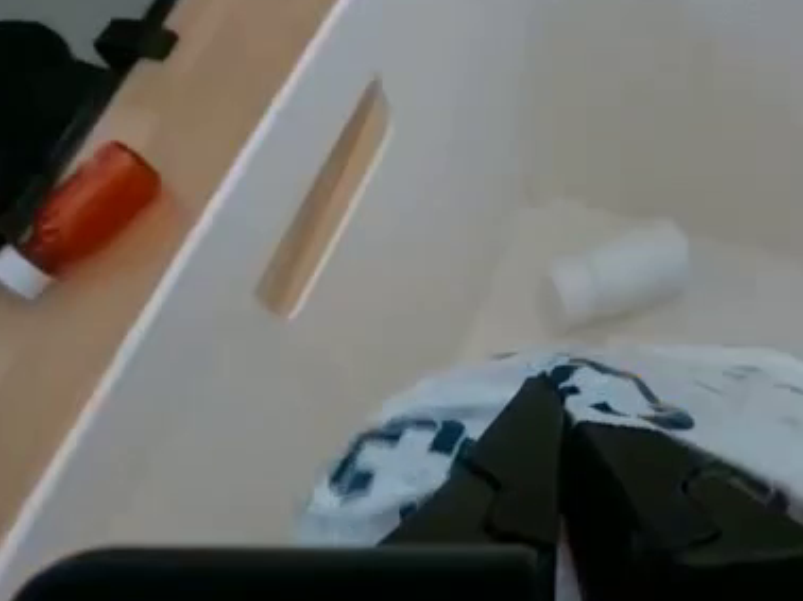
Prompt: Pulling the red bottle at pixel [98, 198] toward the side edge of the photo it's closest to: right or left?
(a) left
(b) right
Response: a

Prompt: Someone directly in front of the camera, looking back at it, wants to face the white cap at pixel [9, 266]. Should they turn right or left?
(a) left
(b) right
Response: b

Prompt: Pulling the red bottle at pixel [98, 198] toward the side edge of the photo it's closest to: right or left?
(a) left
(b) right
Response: a

